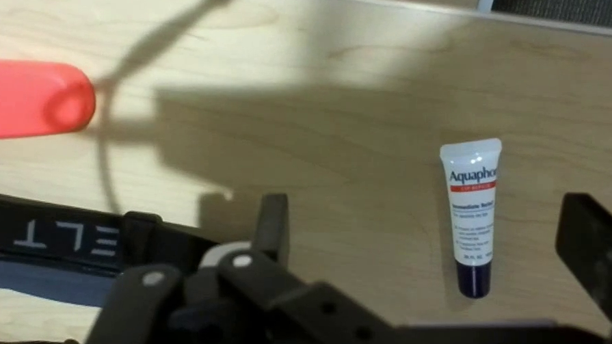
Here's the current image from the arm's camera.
From the lens, the black belt at pixel (55, 234) is about 26.8 centimetres away.
The camera is separated from the small tube at pixel (472, 217) by 24.1 centimetres.
Point (293, 187) lies at roughly 26.6 centimetres from the camera.
In this image, the depth of point (318, 294) is roughly 9.5 centimetres.
From the viewpoint of this photo, point (289, 111) is 25.1 centimetres away.
